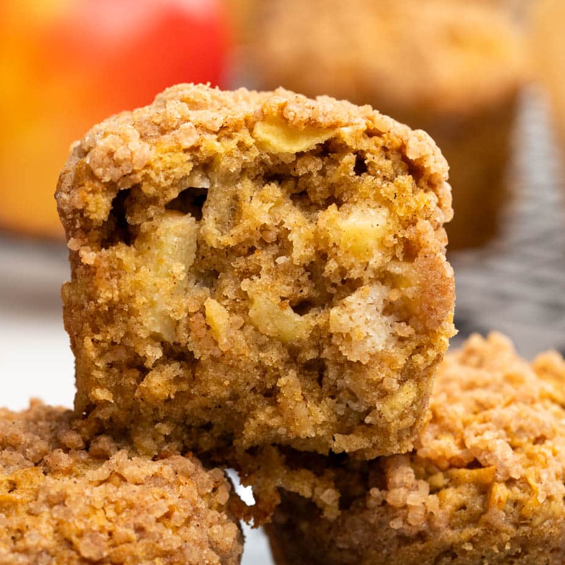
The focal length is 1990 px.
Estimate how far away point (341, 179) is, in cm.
29.8
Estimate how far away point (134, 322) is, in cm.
29.7
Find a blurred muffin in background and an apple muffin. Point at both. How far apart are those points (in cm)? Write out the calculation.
Blurred muffin in background: pixel (407, 72), depth ~ 50.6 cm
Apple muffin: pixel (256, 272), depth ~ 30.0 cm
Gap across the image ~ 7.1 cm
Depth gap = 50.6 - 30.0 = 20.6 cm
Total distance = sqrt(gap across the image**2 + depth gap**2) = sqrt(7.1**2 + 20.6**2) = 21.8 cm
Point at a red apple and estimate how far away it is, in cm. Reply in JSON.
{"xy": [64, 60], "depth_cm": 52.6}
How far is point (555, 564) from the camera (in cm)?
31.1
